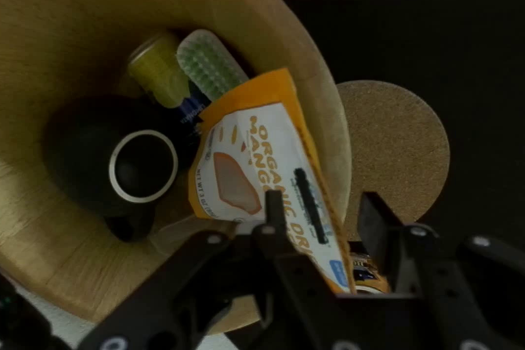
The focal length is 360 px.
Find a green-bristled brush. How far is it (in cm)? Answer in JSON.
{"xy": [207, 62], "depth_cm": 29.5}
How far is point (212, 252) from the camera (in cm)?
11.1
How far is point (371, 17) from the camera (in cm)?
33.0
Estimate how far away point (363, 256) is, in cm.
42.3
